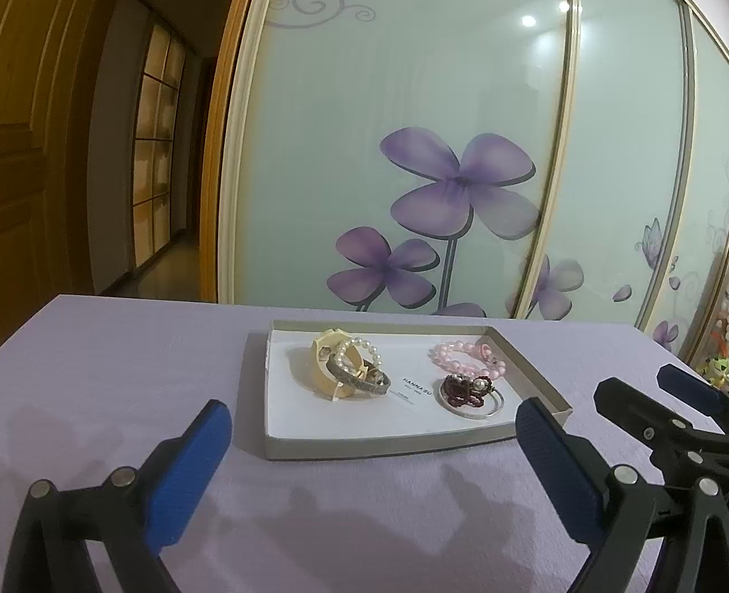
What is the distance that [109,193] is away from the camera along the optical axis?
169.3cm

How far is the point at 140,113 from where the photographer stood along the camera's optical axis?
6.243 feet

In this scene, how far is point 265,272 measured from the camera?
2.627ft

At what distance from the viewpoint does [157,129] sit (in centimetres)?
232.9

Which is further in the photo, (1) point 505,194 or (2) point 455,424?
(1) point 505,194

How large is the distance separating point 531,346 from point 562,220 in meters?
0.631

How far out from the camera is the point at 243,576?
0.145m

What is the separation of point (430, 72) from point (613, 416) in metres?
0.799

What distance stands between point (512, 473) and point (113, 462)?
1.076ft

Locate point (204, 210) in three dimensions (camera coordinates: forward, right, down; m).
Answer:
(0.686, -0.351, -0.190)

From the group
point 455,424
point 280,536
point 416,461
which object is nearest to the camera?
point 280,536

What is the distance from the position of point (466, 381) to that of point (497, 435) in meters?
0.087

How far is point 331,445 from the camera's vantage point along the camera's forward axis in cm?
24.0

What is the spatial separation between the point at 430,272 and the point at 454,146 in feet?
1.069

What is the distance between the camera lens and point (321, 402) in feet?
1.026

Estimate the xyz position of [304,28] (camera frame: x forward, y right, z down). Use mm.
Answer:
(587, -136, -589)

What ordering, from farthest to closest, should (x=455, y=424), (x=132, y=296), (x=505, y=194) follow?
(x=132, y=296), (x=505, y=194), (x=455, y=424)

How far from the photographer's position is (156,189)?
255.9 cm

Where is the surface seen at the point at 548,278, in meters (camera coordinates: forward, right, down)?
(0.994, 0.584, -0.059)

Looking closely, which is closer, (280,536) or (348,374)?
(280,536)

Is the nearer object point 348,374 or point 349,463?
point 349,463

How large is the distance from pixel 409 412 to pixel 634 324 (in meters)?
1.468

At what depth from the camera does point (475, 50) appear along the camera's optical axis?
2.164 feet
